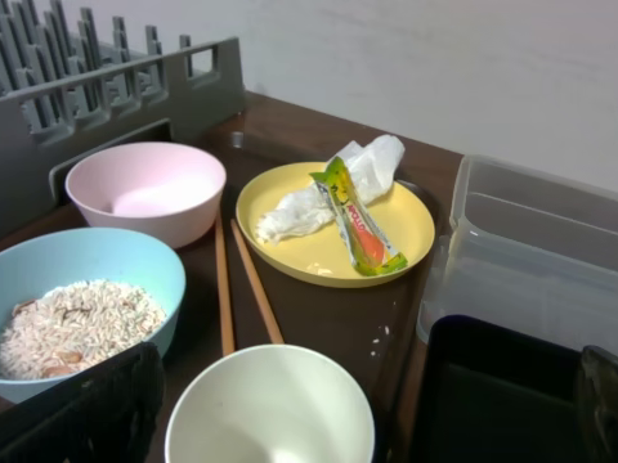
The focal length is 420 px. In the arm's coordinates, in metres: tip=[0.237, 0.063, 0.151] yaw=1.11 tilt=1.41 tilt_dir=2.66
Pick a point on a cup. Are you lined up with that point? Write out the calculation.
Cup: pixel (271, 412)
Where the gripper would land if lowered vertically: below the picture
Gap right in the picture: about -0.032 m
Gap up in the picture: about 0.065 m
Picture right, in the arm's axes = (cos(yaw), sin(yaw)) = (cos(1.11), sin(1.11)) = (0.445, 0.896)
Picture up, in the arm's axes = (-sin(yaw), cos(yaw)) = (-0.896, 0.445)
Move = gap right * picture right + gap up * picture up = -0.032 * (0.445, 0.896) + 0.065 * (-0.896, 0.445) = (-0.072, 0.000) m
Target = tip + move = (0.237, 0.063) + (-0.072, 0.000) = (0.165, 0.063) m
Length of the move = sqrt((-0.072)^2 + 0.000^2) = 0.072 m
Lined up (within 0.02 m)? 0.072 >= 0.02, so no
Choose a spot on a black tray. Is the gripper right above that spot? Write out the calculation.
Black tray: pixel (509, 399)
Where the gripper would land if lowered vertically: below the picture
Gap right in the picture: about 0.121 m
Gap up in the picture: about 0.111 m
Picture right, in the arm's axes = (cos(yaw), sin(yaw)) = (cos(1.11), sin(1.11)) = (0.445, 0.896)
Picture up, in the arm's axes = (-sin(yaw), cos(yaw)) = (-0.896, 0.445)
Move = gap right * picture right + gap up * picture up = 0.121 * (0.445, 0.896) + 0.111 * (-0.896, 0.445) = (-0.046, 0.158) m
Target = tip + move = (0.237, 0.063) + (-0.046, 0.158) = (0.191, 0.221) m
Length of the move = sqrt((-0.046)^2 + 0.158^2) = 0.165 m
Lined up (within 0.02 m)? 0.165 >= 0.02, so no
